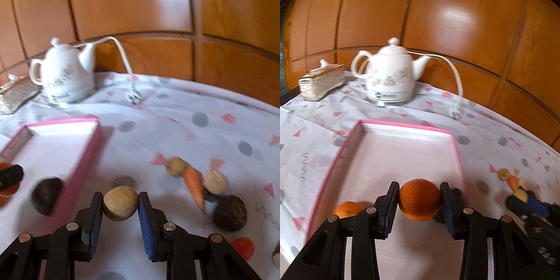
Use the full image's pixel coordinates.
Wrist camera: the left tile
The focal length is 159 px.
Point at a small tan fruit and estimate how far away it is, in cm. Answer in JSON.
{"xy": [120, 202], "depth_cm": 10.4}
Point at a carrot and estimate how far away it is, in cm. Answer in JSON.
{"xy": [195, 185], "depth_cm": 16.8}
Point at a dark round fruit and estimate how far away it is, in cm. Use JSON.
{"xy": [46, 193], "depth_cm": 16.5}
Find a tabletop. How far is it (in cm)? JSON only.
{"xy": [227, 133], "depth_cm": 23.3}
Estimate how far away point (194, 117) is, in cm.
25.9
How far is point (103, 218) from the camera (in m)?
0.163
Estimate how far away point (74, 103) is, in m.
0.401
